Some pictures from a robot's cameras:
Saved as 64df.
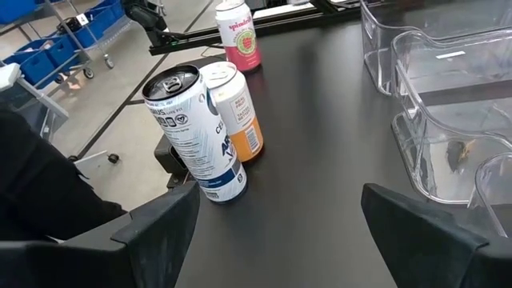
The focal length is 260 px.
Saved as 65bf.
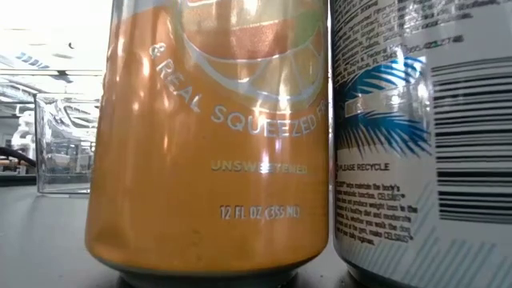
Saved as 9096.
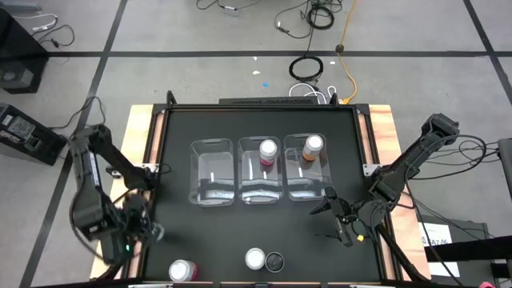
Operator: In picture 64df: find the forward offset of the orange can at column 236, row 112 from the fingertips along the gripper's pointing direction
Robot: 20.1 centimetres
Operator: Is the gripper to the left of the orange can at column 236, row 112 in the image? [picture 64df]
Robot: no
